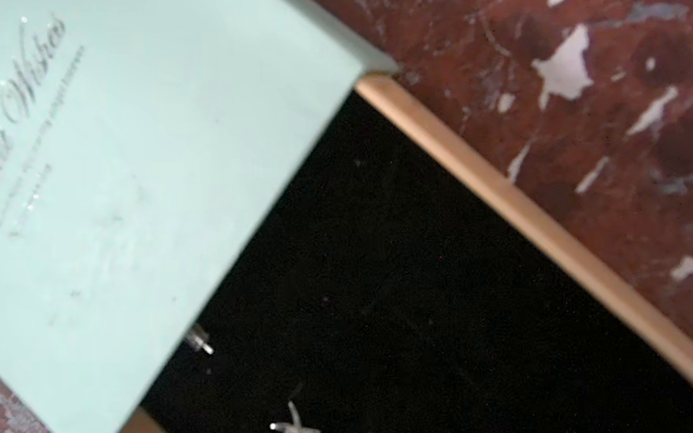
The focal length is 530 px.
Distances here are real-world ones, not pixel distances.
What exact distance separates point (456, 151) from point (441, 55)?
31 mm

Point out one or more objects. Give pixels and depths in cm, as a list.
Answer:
- jewelry box (77, 98): 8.9 cm

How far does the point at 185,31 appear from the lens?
0.082 metres

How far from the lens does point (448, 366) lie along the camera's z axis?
3.98 inches

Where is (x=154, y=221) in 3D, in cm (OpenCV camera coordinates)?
(-3.4, 0.1, 9.0)

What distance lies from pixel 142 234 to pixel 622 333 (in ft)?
0.265

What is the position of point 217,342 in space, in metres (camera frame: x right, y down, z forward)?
(-0.027, 0.024, 0.110)

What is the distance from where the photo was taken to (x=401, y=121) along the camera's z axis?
0.080 m

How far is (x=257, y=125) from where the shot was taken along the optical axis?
8.2 centimetres

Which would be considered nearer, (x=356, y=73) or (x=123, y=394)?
(x=356, y=73)

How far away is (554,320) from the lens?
95mm

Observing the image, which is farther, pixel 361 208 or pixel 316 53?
pixel 361 208

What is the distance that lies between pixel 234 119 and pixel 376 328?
45mm

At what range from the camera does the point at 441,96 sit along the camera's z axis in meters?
0.110

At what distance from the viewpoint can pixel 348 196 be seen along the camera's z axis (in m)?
0.098

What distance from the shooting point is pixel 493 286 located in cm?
9.6

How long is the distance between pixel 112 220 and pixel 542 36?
86 mm
